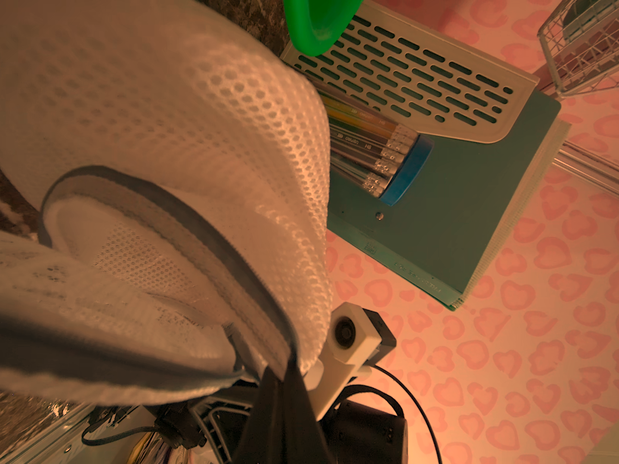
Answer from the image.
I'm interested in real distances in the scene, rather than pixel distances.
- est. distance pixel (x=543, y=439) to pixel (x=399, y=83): 855 mm
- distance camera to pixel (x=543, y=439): 688 mm
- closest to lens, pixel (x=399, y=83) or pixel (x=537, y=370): pixel (x=399, y=83)
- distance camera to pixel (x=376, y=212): 307 mm
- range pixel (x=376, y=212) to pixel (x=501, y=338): 605 mm
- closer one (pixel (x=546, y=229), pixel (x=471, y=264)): pixel (x=471, y=264)
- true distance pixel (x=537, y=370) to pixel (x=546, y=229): 316 mm
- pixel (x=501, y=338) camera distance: 688 mm
